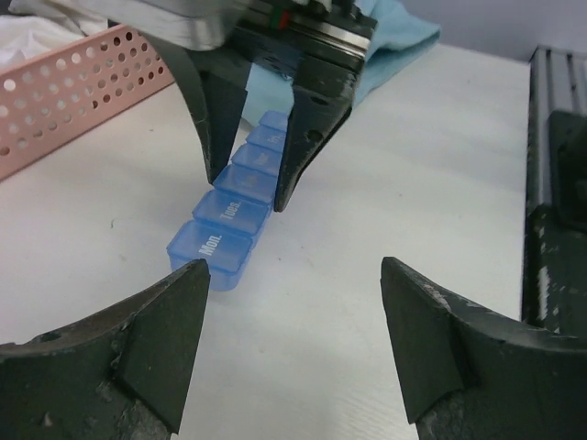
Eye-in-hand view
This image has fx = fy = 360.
how far away is point 5,126 from the camera in this shot
(Unit: centimetres) Just the number.
28.7
Looking at this photo, what's the depth of point 491,357? (Unit: centimetres) Just the number.
6.4
Estimate the distance from the camera to point 367,416. (Unit: centimetres) Just the number.
19.9
